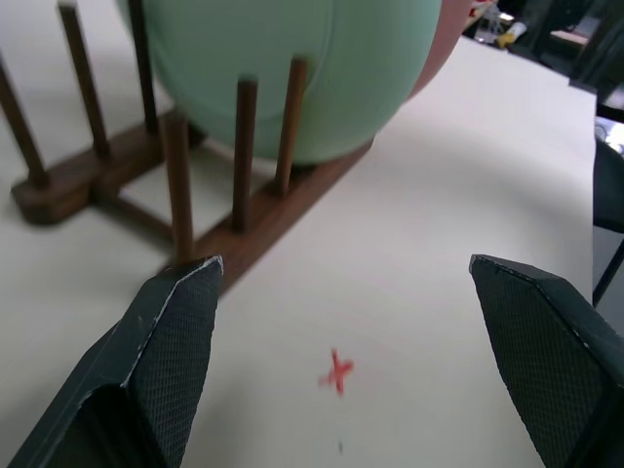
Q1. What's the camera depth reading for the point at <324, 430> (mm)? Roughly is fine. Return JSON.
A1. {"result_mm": 151}

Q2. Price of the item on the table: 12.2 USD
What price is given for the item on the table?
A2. The price given is 12.2 USD.

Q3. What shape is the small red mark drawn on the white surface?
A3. A cross

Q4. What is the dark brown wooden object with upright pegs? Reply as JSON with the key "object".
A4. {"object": "dish rack"}

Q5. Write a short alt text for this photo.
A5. A gripper's two dark fingers reach over a white table beside a wooden rack holding rounded pastel dishware.

